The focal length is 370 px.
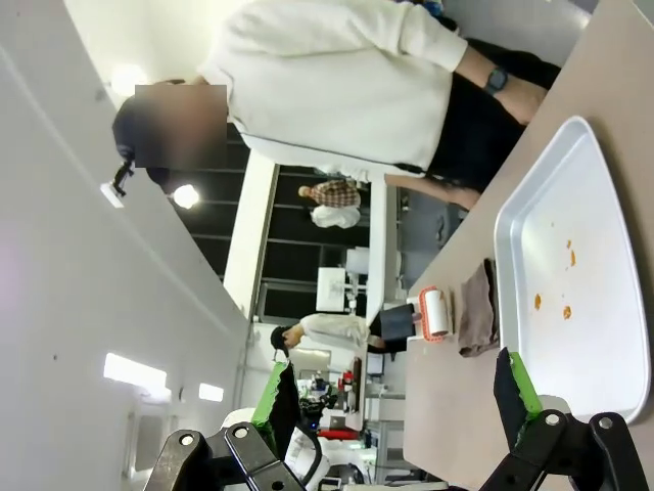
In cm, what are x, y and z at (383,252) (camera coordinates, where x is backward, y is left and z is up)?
(-218.8, -36.9, 2.6)

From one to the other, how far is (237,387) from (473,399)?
545.6 centimetres

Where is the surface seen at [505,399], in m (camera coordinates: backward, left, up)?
(-0.109, -0.062, -0.048)

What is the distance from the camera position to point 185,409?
3559 mm

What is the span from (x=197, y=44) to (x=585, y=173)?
363.2 cm

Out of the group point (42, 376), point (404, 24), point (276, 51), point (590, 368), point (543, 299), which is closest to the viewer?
point (590, 368)

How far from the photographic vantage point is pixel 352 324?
8.579 feet

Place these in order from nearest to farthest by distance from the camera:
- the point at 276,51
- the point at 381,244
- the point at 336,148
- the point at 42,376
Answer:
the point at 276,51
the point at 336,148
the point at 42,376
the point at 381,244

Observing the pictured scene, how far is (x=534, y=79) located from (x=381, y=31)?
0.318 metres

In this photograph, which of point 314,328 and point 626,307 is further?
point 314,328

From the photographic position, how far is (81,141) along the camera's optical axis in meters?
1.860

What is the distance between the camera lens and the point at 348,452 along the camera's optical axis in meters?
2.268

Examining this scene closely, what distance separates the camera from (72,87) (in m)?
1.675

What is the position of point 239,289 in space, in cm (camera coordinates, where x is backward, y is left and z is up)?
(-633.1, 141.2, -57.8)

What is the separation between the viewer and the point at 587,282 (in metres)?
0.361

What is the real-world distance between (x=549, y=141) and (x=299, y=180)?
6.961m

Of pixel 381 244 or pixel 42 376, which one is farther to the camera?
pixel 381 244

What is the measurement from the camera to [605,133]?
1.067 feet

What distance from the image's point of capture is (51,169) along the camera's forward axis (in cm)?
162.8

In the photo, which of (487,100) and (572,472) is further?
(487,100)

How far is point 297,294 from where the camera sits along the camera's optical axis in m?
6.691

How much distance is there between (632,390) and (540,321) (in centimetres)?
21.0

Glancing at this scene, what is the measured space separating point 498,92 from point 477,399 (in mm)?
575
